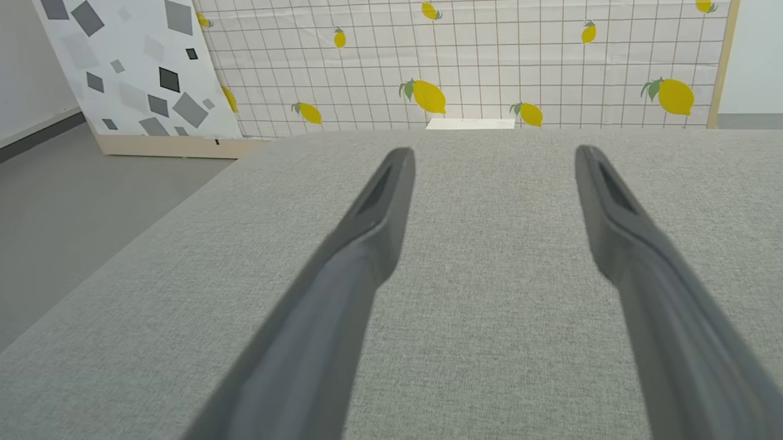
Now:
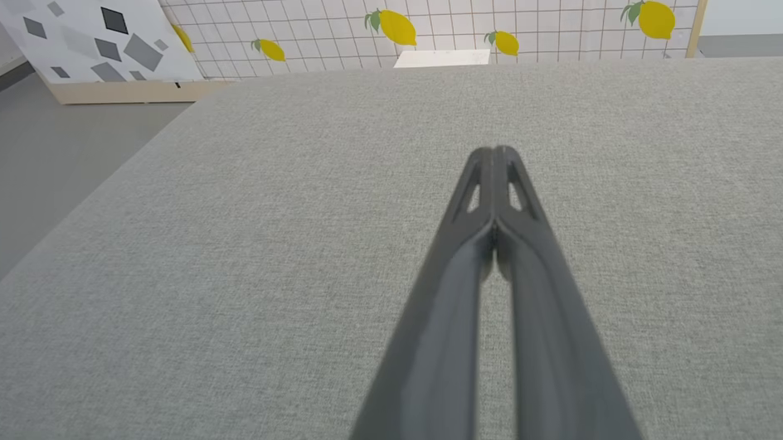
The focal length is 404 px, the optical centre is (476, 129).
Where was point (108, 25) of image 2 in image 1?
[162, 83]
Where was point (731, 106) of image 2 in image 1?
[753, 171]
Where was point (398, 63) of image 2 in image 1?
[430, 127]
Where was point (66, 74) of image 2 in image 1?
[115, 126]
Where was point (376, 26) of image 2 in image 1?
[410, 95]
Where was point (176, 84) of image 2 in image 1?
[215, 141]
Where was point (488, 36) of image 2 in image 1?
[513, 107]
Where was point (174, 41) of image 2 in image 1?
[221, 100]
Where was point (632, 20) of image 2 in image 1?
[652, 96]
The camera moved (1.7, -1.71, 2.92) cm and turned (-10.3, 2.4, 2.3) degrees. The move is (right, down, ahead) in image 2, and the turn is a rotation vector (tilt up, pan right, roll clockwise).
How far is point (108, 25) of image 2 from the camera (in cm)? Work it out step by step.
In image 1: (162, 83)
Lens distortion: too large to triangulate
Depth ≈ 102.1 cm
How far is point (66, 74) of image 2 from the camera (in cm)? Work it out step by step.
In image 1: (115, 126)
Lens distortion: too large to triangulate
Depth ≈ 115.3 cm
